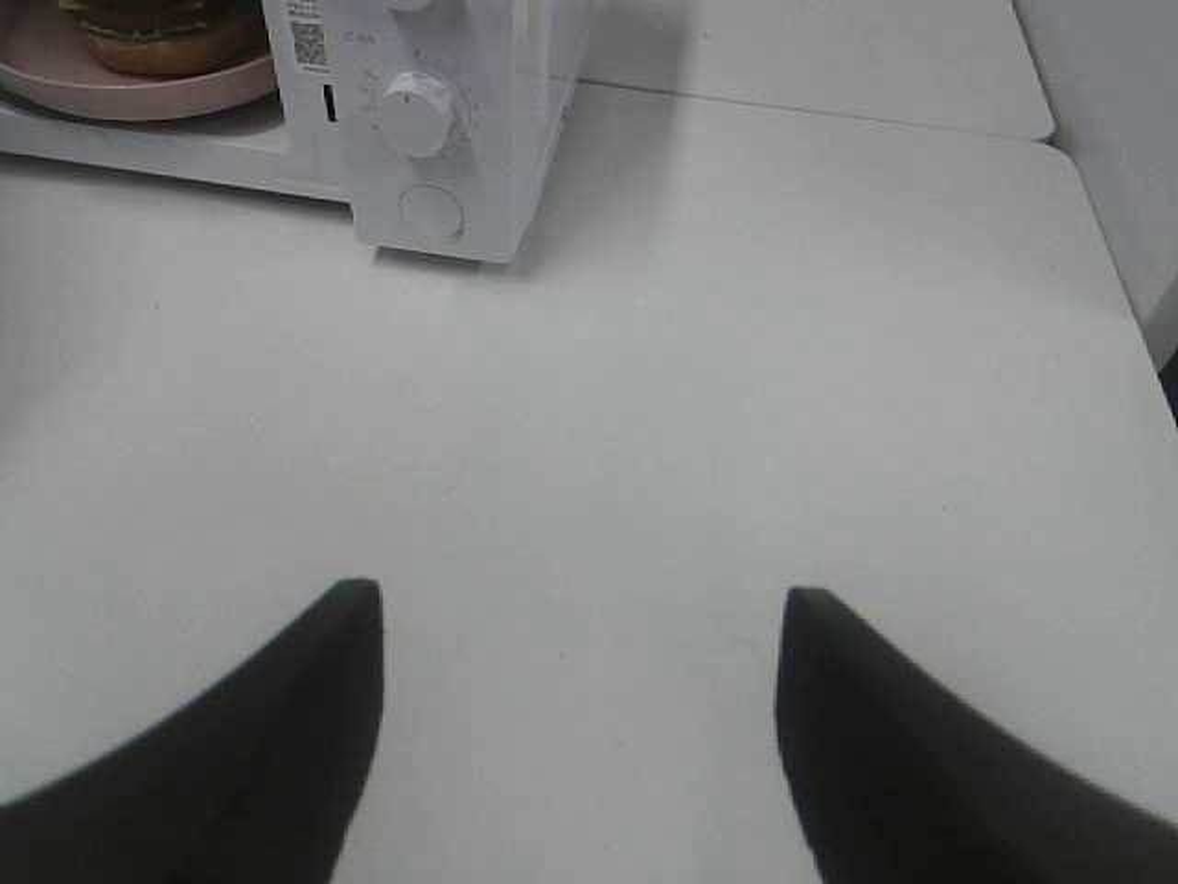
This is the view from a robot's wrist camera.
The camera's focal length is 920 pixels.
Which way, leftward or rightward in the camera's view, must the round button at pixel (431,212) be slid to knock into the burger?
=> leftward
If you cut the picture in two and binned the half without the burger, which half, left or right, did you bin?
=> right
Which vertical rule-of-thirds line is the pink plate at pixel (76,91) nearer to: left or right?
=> left
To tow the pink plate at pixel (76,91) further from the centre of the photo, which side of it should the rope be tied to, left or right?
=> left
